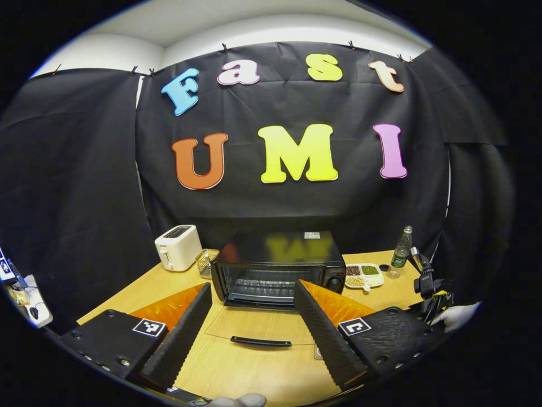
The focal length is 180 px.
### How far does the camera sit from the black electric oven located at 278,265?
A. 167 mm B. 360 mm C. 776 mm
B

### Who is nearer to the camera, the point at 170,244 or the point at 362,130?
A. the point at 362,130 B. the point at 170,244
B

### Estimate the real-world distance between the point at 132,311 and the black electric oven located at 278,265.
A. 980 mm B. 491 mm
B

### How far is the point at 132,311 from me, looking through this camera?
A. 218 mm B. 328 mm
B

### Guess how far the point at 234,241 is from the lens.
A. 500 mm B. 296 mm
A

